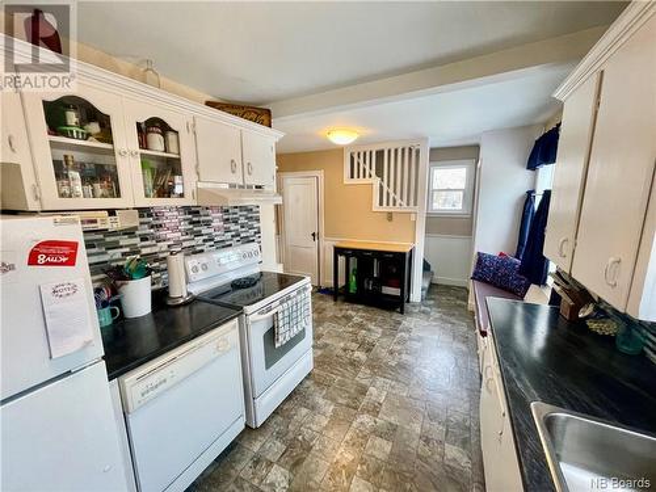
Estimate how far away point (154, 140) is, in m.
1.588
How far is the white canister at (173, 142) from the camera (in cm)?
168.4
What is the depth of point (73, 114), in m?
1.265
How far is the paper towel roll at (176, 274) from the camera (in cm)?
172.5
